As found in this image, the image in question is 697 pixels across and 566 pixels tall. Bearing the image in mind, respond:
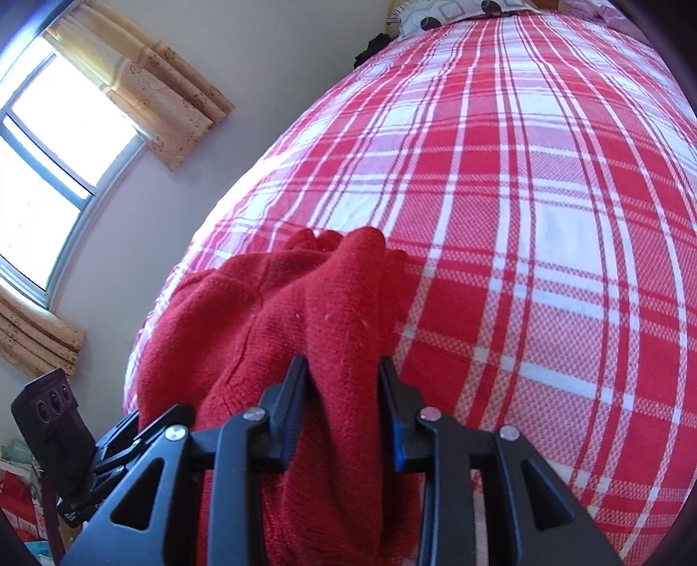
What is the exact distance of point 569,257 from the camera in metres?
0.103

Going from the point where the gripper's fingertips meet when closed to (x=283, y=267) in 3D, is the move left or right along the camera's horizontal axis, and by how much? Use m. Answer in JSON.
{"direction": "left", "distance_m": 0.037}

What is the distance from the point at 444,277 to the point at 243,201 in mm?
338

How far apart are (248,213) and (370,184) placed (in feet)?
0.609

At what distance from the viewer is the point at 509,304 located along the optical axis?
115 millimetres

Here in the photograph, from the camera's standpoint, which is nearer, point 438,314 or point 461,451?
point 461,451

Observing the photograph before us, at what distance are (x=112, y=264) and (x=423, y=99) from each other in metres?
1.284

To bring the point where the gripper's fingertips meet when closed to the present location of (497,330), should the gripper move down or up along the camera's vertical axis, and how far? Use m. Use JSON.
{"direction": "up", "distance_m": 0.021}

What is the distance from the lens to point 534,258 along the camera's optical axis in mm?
116

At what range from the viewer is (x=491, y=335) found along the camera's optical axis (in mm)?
114

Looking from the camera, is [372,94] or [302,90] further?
[302,90]

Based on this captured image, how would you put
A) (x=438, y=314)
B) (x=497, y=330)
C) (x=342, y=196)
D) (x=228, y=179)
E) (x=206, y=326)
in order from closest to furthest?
(x=497, y=330), (x=438, y=314), (x=206, y=326), (x=342, y=196), (x=228, y=179)

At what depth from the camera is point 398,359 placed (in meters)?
0.137

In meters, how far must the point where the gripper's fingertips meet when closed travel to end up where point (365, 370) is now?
0.043

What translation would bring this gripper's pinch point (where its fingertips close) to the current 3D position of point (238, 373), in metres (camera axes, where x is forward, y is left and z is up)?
(0.001, 0.055, -0.004)

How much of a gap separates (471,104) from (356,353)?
281 millimetres

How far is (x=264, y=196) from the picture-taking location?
0.335 meters

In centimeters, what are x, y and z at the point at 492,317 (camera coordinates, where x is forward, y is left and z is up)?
(11.8, -7.6, -1.0)

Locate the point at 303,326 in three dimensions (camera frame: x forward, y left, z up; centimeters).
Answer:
(11.8, 1.6, -1.3)

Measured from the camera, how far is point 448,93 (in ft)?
0.779

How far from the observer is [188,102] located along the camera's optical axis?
75.0 cm

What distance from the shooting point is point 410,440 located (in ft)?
0.232

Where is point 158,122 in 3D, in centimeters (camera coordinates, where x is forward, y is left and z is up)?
(75.0, 77.2, 74.8)

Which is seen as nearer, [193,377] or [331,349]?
[331,349]

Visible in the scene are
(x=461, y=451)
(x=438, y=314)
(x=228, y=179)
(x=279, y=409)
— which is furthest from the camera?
(x=228, y=179)

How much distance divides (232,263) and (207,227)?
0.311 metres

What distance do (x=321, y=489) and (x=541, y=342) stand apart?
0.374ft
